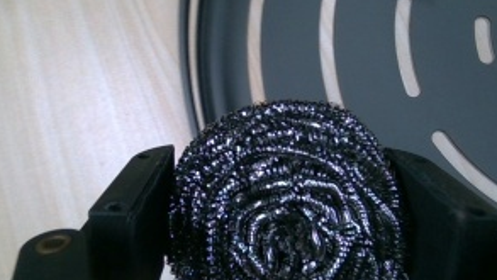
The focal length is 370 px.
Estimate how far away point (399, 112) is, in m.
0.190
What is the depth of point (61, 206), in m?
0.212
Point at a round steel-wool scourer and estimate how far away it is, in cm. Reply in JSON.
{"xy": [287, 255], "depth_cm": 7.1}
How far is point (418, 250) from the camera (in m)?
0.077
